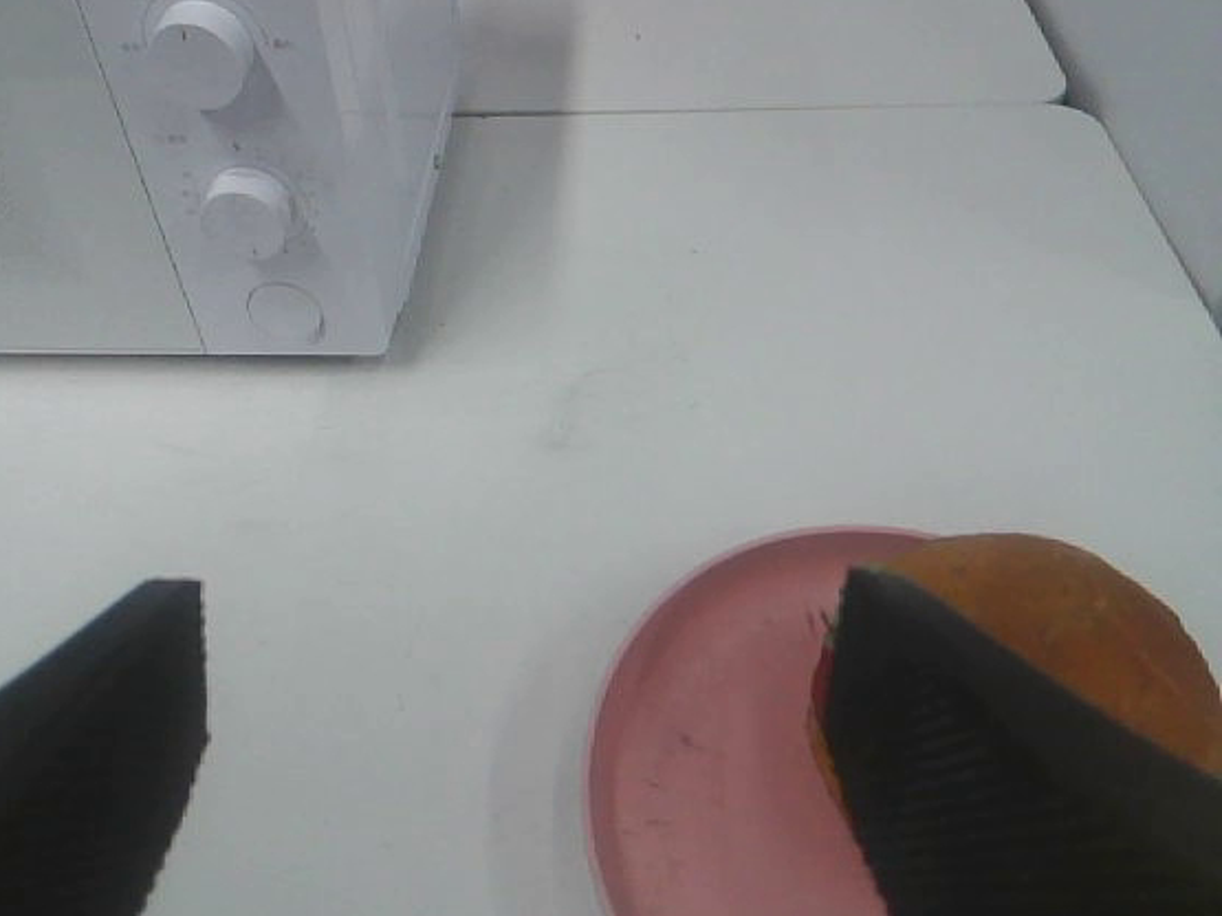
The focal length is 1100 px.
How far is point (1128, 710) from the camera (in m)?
0.303
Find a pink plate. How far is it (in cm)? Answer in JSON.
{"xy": [721, 840], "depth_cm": 37.9}
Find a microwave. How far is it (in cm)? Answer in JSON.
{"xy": [128, 115], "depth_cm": 45.5}
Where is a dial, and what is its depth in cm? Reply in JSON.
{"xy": [249, 208], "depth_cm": 46.2}
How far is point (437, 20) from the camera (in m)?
0.638
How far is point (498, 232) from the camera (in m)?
0.631
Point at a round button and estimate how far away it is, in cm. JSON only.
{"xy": [201, 53], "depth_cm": 41.2}
